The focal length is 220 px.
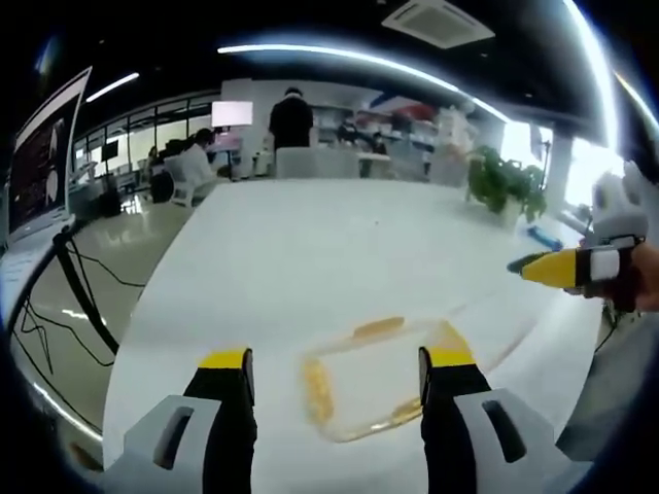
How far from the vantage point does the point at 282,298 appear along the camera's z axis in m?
0.282

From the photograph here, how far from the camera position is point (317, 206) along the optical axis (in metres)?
0.641

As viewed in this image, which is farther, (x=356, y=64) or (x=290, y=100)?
(x=356, y=64)

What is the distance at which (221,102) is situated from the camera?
1933 mm

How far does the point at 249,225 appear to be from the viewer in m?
0.490

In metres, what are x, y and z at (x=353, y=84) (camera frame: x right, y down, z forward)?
(0.416, -3.715, 3.969)

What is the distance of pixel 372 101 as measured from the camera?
4297 millimetres

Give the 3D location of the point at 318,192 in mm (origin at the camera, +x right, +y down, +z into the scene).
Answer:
(-62, -200, 788)

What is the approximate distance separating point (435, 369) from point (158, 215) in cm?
378.9

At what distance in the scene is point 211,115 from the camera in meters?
1.918

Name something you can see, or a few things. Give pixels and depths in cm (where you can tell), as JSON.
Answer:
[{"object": "potted plant", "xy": [503, 190], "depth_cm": 60.6}, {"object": "clear plastic food container", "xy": [373, 379]}]

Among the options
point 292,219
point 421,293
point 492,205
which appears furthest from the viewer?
point 492,205

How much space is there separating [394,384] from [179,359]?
23.0cm

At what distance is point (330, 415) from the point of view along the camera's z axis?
5.81 inches

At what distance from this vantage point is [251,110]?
230.1 cm

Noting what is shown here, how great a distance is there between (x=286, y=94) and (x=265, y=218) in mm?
2148

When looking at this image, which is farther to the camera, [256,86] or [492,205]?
[256,86]

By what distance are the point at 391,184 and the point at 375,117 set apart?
4.427m
